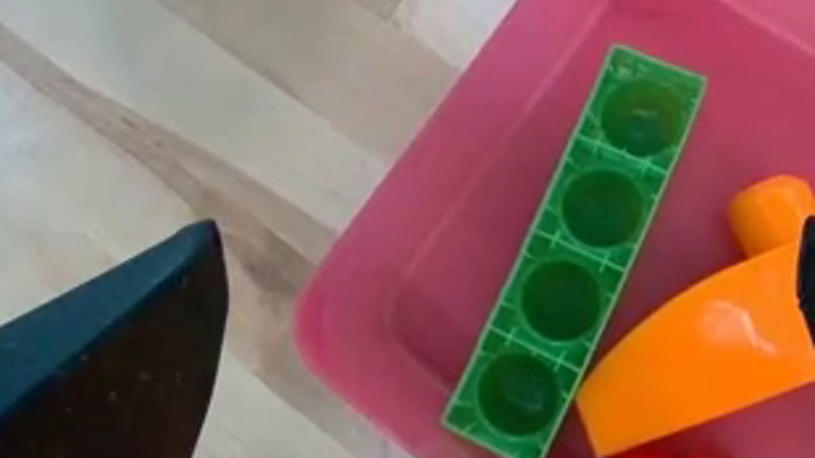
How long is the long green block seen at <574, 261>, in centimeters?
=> Judging from the image, the long green block seen at <574, 261> is about 12.6 centimeters long.
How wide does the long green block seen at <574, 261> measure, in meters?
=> The physical width of the long green block seen at <574, 261> comes out to 0.032 meters.
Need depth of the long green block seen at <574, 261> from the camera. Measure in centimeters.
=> Relative to the camera, the long green block seen at <574, 261> sits at a depth of 25.6 centimeters.
